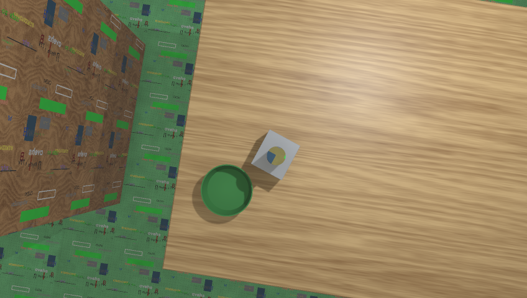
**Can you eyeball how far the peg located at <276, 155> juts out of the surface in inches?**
2.1 inches

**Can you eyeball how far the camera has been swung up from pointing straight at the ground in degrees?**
2 degrees

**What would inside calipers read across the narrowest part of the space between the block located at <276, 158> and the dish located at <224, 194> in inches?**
0.7 inches

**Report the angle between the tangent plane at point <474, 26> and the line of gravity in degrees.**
90 degrees

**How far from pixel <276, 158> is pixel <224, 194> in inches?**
5.8 inches

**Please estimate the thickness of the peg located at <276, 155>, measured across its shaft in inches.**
1.2 inches

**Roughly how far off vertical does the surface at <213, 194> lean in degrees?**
90 degrees

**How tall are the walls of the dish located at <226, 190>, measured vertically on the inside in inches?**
1.0 inches

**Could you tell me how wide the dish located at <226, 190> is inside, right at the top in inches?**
3.4 inches

